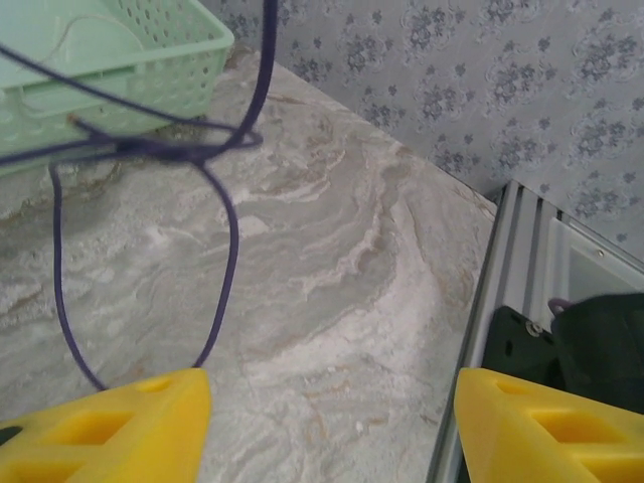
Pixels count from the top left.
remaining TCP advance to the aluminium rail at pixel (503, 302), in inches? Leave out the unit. 9.7
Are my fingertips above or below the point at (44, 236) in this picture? below
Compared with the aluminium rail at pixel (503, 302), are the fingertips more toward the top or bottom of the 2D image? bottom
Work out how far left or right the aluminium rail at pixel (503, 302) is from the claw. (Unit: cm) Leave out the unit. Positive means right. +16.5
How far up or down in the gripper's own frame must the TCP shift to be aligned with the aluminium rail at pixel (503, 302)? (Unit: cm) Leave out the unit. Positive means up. -14.2
